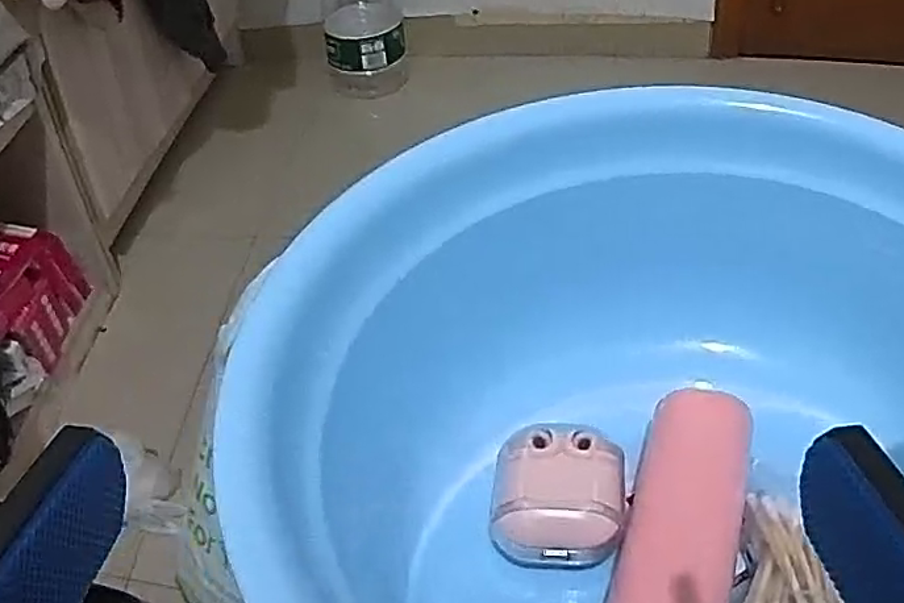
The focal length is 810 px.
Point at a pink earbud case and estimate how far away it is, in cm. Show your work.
Location: (555, 490)
Edges: (492, 495), (627, 495)
Apparent size = 627 - 492 = 135 px
Physical size ~ 4.1 cm
Depth = focal length * physical size / apparent size = 810 * 4.1 / 135 = 24.6 cm
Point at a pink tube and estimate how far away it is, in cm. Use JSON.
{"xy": [674, 536], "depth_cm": 21.4}
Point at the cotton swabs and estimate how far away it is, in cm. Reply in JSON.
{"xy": [792, 602], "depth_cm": 18.9}
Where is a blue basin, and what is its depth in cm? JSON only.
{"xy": [595, 148], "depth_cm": 28.2}
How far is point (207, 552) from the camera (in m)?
0.661
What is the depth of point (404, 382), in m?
0.246
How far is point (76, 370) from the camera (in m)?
1.036
